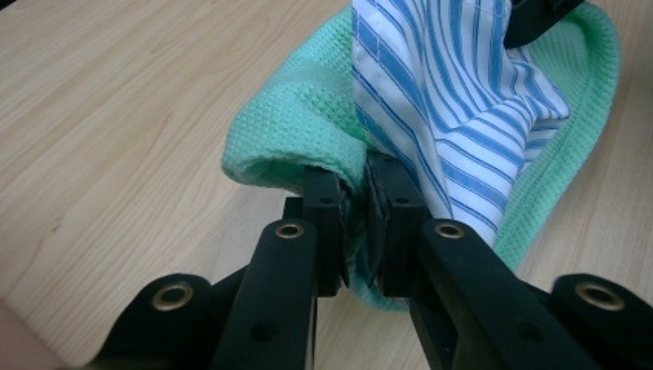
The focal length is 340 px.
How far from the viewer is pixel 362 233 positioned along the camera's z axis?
0.335 ft

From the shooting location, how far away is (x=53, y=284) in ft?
0.62

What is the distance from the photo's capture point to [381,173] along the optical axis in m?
0.09

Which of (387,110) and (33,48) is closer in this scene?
(387,110)

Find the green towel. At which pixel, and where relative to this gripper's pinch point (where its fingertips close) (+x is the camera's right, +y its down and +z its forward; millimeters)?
(308, 116), offset (-15, -22, -12)

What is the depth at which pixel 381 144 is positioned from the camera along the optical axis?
0.10m

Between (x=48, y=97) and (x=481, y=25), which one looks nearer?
(x=481, y=25)

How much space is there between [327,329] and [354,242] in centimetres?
8.8

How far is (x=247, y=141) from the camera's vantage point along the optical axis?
0.10 metres

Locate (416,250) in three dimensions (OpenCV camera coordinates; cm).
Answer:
(2.1, 1.6, 8.0)

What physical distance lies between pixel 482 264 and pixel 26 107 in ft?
1.11

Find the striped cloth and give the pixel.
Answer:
(453, 99)

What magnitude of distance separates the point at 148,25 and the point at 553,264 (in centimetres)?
35.8

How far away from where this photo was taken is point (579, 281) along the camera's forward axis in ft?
0.20

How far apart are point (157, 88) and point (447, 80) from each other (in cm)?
22.7

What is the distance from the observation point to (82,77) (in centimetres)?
27.1

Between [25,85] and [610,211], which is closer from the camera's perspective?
[610,211]

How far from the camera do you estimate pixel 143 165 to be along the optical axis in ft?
0.74

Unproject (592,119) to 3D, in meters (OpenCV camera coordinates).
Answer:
(0.131, -0.032, 0.163)
